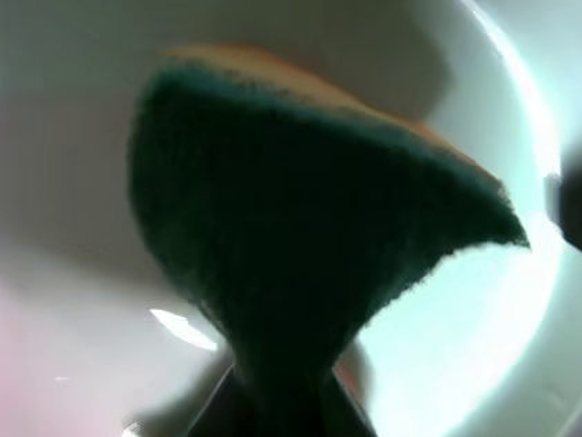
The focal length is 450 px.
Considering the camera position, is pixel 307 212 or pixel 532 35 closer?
pixel 307 212

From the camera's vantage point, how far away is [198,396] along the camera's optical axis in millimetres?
113

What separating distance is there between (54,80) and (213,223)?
0.04m

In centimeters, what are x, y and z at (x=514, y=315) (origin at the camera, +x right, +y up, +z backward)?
(6.3, -2.7, -12.7)

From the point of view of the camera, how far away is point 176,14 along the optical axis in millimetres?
78

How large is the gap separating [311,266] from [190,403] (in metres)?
0.07

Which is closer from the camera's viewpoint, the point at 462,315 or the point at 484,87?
the point at 484,87

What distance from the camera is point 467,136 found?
0.10 metres

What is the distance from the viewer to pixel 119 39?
0.08 metres

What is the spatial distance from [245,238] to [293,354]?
0.065ft

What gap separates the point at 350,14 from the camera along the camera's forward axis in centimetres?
8.4

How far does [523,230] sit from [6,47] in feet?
0.39

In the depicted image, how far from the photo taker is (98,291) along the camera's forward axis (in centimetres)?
9.7

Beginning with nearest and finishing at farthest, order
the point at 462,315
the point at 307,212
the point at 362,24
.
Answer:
the point at 307,212
the point at 362,24
the point at 462,315

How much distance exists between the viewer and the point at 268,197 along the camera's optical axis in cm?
6.4

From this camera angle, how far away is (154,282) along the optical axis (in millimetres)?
98

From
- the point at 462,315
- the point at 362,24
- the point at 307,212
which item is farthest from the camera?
the point at 462,315

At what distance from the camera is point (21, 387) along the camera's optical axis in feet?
0.33

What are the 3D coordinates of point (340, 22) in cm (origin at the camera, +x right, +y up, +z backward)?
(0.9, 3.7, -8.4)

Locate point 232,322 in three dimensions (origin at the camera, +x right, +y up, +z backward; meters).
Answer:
(-0.009, -0.016, -0.069)

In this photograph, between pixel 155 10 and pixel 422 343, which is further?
pixel 422 343

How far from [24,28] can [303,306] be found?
0.214ft

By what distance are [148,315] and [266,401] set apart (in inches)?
1.66
